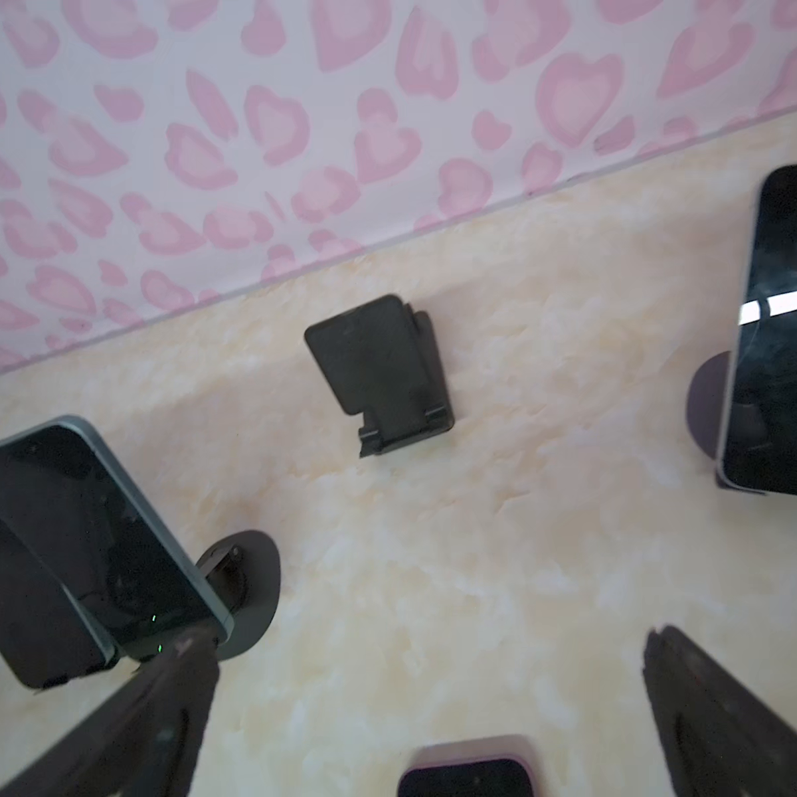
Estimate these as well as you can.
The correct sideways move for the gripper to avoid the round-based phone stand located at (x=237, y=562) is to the right.
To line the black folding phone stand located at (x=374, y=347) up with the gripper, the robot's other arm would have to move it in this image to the right.
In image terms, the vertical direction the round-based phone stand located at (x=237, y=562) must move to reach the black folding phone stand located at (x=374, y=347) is up.
